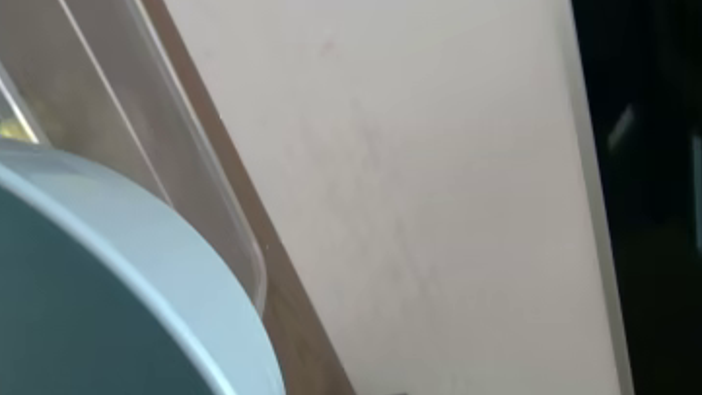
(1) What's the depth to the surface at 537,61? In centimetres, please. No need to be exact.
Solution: 66 centimetres
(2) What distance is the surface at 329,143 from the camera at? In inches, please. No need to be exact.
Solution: 27 inches
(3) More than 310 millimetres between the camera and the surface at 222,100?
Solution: Yep
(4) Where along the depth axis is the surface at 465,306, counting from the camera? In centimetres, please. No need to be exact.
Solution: 82 centimetres
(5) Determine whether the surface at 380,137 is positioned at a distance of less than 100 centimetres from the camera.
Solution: Yep
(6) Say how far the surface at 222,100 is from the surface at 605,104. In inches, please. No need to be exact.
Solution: 16 inches
